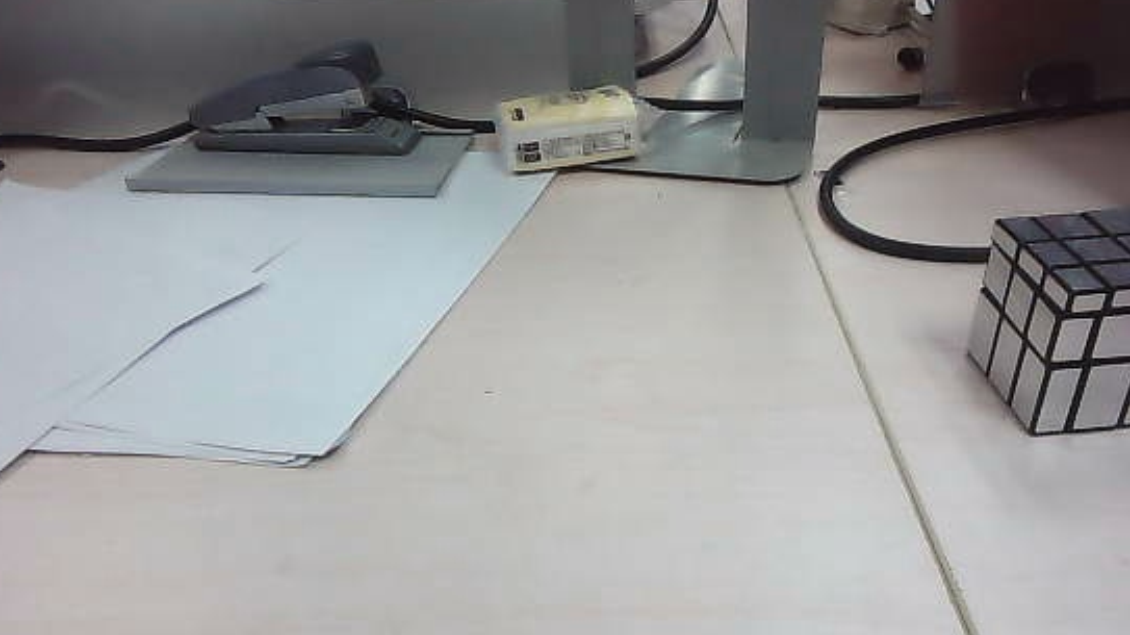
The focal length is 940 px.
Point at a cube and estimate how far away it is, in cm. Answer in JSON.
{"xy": [1103, 311], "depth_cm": 30.5}
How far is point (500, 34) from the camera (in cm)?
57.4
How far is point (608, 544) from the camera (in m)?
0.297
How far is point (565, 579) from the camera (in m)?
0.285
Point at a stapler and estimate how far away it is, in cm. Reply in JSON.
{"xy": [317, 105], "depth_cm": 56.1}
